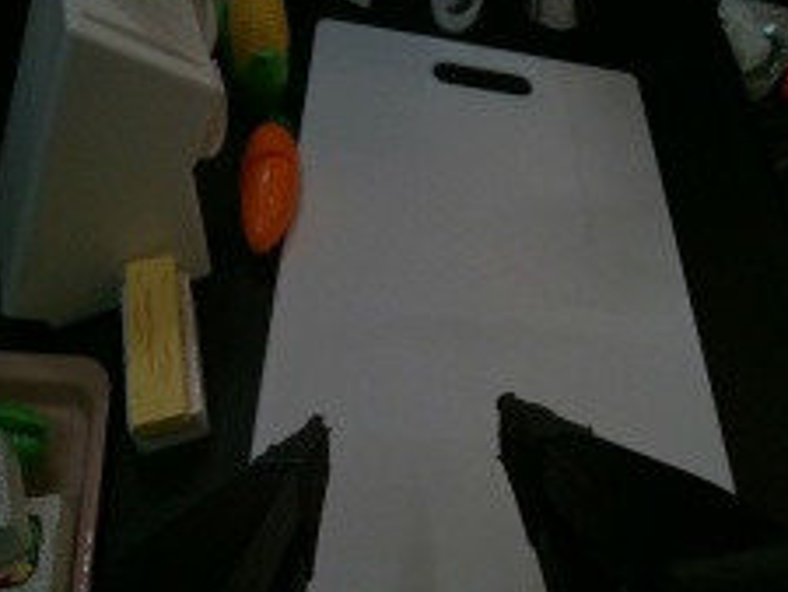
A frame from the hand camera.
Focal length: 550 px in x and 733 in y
### Estimate the true distance between the yellow bar at [166, 348] and the white block at [113, 85].
A. 1.2 inches B. 2.2 inches C. 4.0 inches D. 7.3 inches
C

### Quick check: the yellow bar at [166, 348] wider than 0.9 inches?
A. Yes B. No
A

### distance camera the white block at [113, 85]
A. 15.0 inches B. 6.2 inches C. 9.6 inches D. 23.2 inches
C

